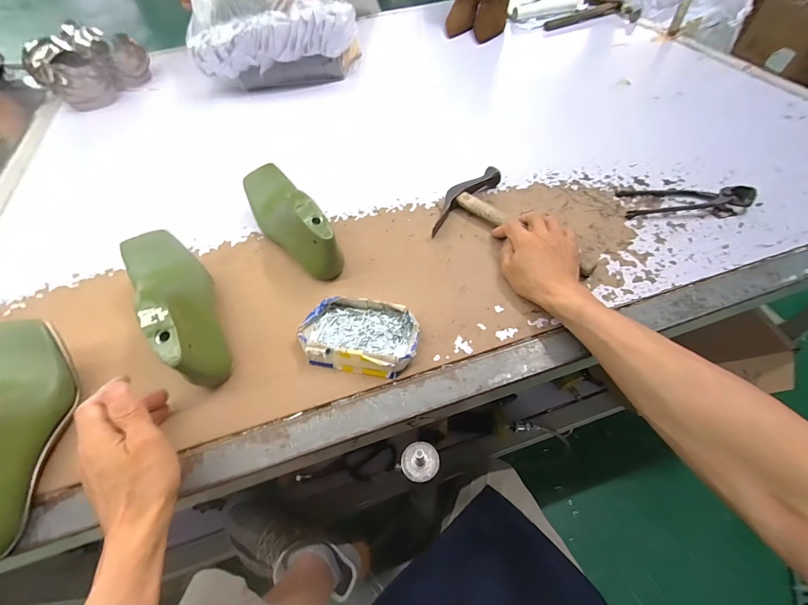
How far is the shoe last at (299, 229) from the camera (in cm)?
48.5
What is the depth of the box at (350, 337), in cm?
40.1
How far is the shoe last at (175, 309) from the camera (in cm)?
40.4
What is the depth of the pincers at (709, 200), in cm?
51.1
